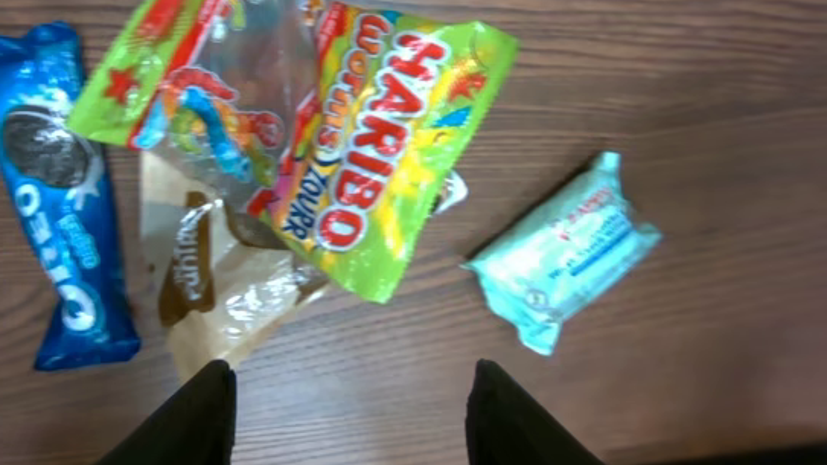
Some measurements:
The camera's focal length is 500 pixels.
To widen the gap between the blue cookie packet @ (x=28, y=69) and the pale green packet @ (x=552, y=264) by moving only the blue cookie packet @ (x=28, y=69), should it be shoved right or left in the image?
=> Left
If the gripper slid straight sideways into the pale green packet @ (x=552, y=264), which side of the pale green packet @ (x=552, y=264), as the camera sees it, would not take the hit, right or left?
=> Right
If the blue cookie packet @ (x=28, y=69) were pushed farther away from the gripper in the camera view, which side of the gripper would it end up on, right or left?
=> Left
